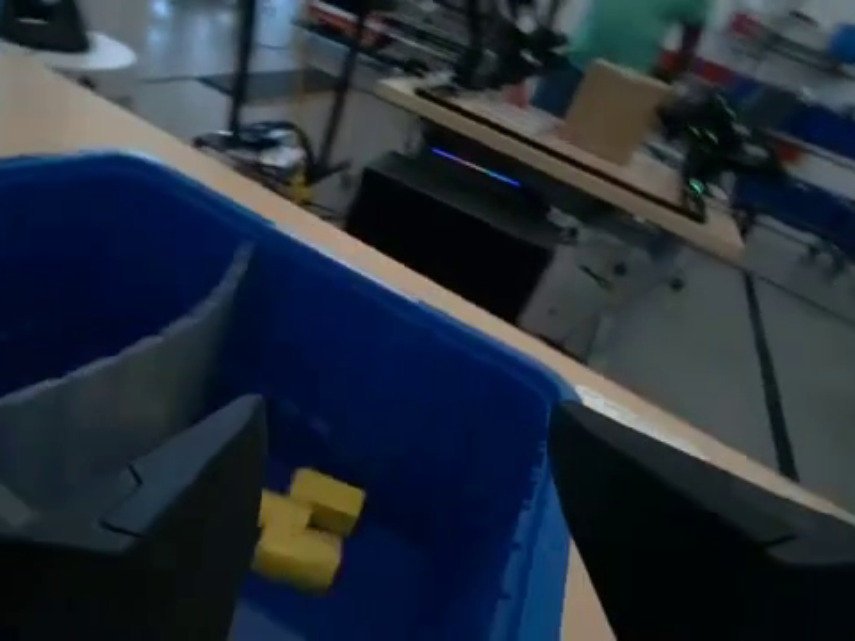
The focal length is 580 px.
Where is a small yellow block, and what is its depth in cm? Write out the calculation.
Position in the image: (333, 499)
Opposite edges: (315, 523), (333, 479)
Size in the image = √((333 − 315)² + (523 − 479)²) = 48 px
True size ≈ 3.6 cm
Depth = focal length × true size / size in the image = 580 × 3.6 / 48 = 43.5 cm
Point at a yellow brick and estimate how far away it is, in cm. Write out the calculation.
Position in the image: (298, 558)
Opposite edges: (288, 583), (306, 531)
Size in the image = √((306 − 288)² + (583 − 531)²) = 55 px
True size ≈ 3.6 cm
Depth = focal length × true size / size in the image = 580 × 3.6 / 55 = 38.0 cm
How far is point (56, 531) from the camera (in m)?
0.06
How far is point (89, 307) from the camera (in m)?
0.49
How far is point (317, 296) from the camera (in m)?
0.47
